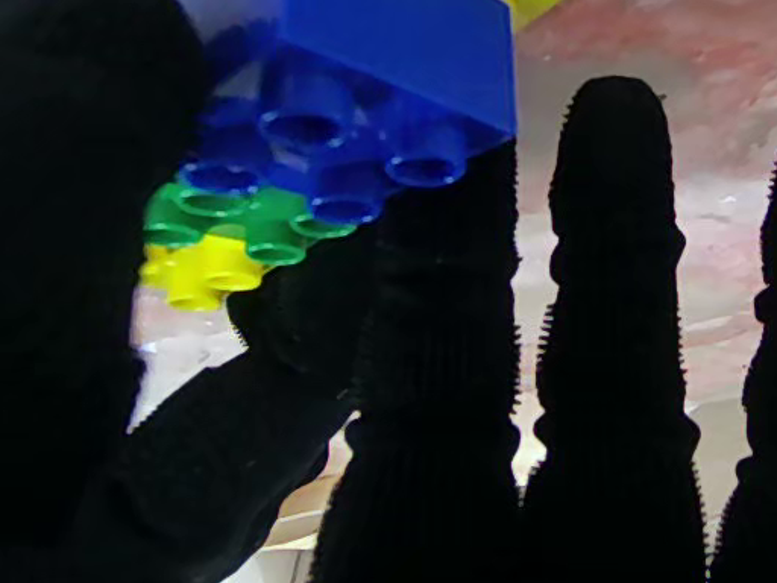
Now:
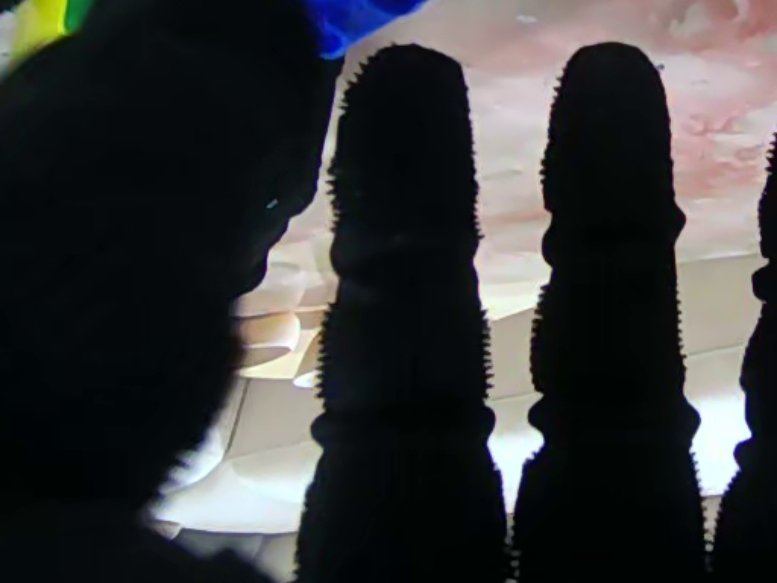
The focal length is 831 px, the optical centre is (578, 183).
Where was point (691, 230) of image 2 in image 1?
hidden
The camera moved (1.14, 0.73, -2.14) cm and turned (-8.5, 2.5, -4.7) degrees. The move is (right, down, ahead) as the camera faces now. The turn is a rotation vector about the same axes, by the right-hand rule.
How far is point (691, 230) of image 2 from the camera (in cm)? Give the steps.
Match in image 1: hidden, so can't triangulate
Depth by eye ≈ 45.5 cm
